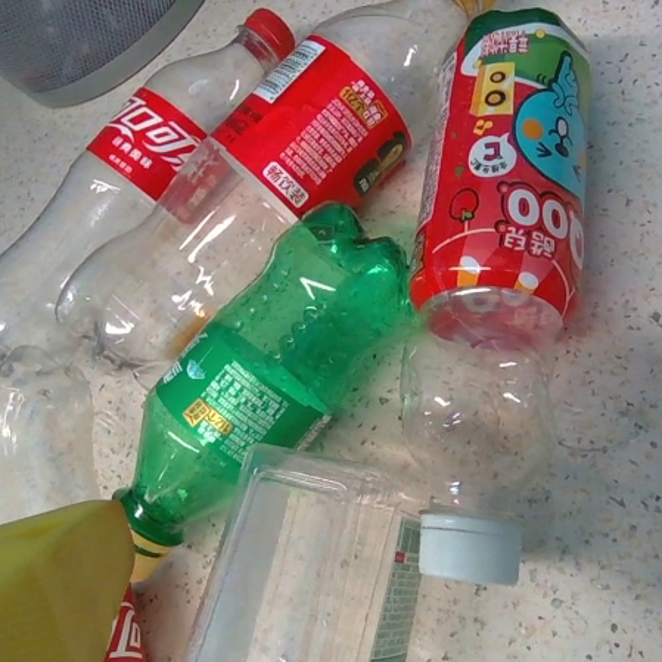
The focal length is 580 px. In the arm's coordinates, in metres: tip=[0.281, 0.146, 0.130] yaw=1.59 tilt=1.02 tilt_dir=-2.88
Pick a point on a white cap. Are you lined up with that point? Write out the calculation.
White cap: at (471, 546)
Going straight down, the gripper lands at: (515, 575)
Error right in the picture ≈ -0.010 m
Error up in the picture ≈ 0.007 m
Picture right, in the arm's axes = (cos(yaw), sin(yaw)) = (cos(1.59), sin(1.59)) = (-0.019, 1.000)
Picture up, in the arm's axes = (-sin(yaw), cos(yaw)) = (-1.000, -0.019)
Move = error right × picture right + error up × picture up = -0.010 × (-0.019, 1.000) + 0.007 × (-1.000, -0.019) = (-0.007, -0.010) m
New position = tip + move = (0.281, 0.146) + (-0.007, -0.010) = (0.274, 0.136) m
Distance to move = √((-0.007)² + (-0.010)²) = 0.012 m
Lined up (within 0.02 m)? 0.012 < 0.02, so yes
